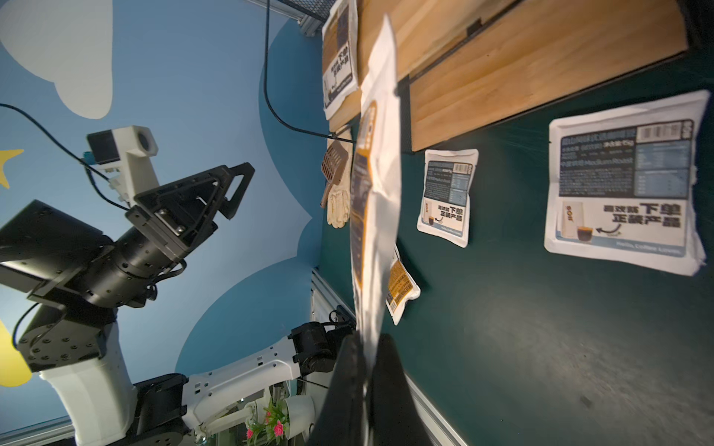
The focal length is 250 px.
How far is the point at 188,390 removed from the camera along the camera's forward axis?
434 mm

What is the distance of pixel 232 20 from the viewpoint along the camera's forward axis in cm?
64.1

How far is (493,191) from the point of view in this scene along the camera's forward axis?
1.004ft

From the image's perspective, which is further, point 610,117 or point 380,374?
point 610,117

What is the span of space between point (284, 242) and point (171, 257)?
1.839ft

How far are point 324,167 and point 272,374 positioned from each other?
0.475m

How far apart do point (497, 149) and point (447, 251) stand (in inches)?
5.65

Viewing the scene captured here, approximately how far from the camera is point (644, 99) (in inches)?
7.88

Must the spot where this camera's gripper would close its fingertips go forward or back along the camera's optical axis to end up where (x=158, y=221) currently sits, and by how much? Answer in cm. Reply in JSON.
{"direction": "forward", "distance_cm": 13.5}

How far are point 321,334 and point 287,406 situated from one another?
0.443 meters

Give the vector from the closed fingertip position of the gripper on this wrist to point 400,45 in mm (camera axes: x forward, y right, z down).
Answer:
(112, 32, -181)

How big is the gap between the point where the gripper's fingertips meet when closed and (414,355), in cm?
38.2

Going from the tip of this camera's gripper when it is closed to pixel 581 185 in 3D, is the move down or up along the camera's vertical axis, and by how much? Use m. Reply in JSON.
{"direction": "up", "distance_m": 0.075}

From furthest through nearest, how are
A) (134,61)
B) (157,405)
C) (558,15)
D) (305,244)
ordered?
1. (305,244)
2. (134,61)
3. (157,405)
4. (558,15)

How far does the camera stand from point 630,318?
207 millimetres

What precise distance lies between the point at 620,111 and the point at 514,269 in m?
0.163

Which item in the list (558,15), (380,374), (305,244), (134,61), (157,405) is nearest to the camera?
(380,374)

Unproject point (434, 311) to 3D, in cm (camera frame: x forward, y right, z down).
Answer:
(38.6, 12.1, 13.9)

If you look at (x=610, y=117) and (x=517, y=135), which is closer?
(x=610, y=117)

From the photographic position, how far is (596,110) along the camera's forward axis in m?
0.225

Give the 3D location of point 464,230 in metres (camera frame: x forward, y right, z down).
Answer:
(0.337, 0.146, 0.020)

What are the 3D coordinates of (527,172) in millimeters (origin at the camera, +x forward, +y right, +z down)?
(274, 188, -43)

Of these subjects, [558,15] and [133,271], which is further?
[133,271]

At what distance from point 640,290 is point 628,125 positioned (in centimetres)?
12.6

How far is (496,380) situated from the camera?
302 mm

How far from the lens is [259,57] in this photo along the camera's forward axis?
68.5cm

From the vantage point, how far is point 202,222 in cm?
25.0
